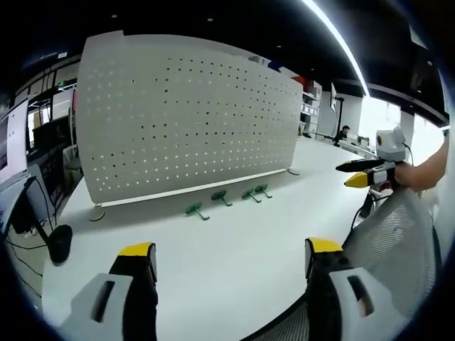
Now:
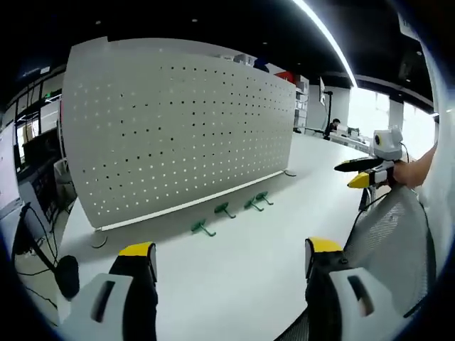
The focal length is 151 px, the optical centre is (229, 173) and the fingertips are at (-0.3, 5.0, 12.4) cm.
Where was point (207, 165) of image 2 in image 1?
[208, 153]
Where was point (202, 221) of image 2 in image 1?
[197, 205]
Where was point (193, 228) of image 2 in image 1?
[188, 211]
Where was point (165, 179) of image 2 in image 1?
[166, 162]
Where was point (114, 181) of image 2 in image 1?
[118, 159]
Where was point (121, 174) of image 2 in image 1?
[125, 153]
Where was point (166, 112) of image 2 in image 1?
[171, 99]
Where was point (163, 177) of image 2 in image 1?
[164, 159]
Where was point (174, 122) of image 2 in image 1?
[179, 109]
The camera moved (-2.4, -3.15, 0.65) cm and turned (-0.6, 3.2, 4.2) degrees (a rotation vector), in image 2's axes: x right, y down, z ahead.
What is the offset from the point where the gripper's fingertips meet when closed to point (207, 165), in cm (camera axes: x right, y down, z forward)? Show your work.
Match in image 1: (208, 153)
Lens distortion: small
Without the rotation = (208, 153) rotated by (0.6, -3.2, -4.2) degrees = (198, 153)
Shift in y = 153 - 165 = -12 px
Pixels from centre = 153 - 173 = -20 px
Depth = (focal length * move down - pixels from centre * move ahead) / shift = (151 * (-3.15) - (-20) * 0.65) / (-12) = (-475.65 - (-13)) / (-12) = -462.65 / (-12) = 38.6 cm
Right of the camera: about -5.8 cm
Down from the camera: about -2.2 cm
Offset = (right, down, depth) - fingertips = (-5.8, -2.2, 38.6) - (-0.3, 5.0, 12.4) = (-5.5, -7.2, 26.2) cm
If I closed now, would that point be between the fingertips? no
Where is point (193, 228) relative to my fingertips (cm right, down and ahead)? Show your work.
Match in image 1: (188, 211)
Lens distortion: too large to triangulate
Depth by eye: about 30.1 cm
Right of the camera: about -7.7 cm
Down from the camera: about 11.7 cm
Offset = (right, down, depth) - fingertips = (-7.7, 11.7, 30.1) - (-0.3, 5.0, 12.4) = (-7.4, 6.7, 17.7) cm
If I closed now, would that point be between the fingertips? no
